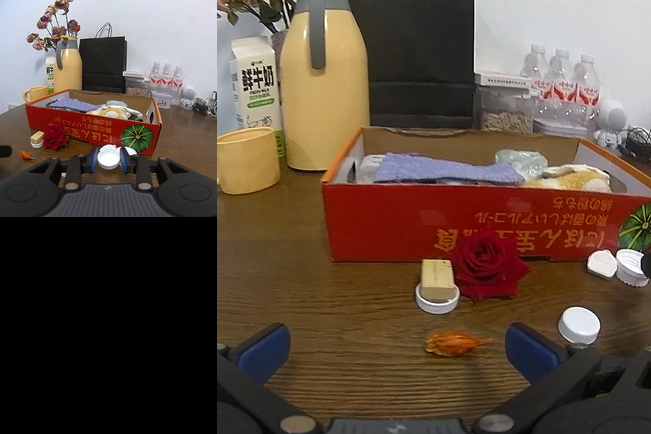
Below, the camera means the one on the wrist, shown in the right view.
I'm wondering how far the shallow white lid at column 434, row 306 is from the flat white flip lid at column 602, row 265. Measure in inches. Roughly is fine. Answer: 6
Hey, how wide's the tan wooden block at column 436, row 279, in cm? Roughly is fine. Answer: 2
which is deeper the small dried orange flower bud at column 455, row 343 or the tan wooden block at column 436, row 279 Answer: tan wooden block
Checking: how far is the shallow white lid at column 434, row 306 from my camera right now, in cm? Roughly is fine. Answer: 22
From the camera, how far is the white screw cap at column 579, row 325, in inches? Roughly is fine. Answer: 8
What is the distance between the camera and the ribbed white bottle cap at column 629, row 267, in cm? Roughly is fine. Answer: 24
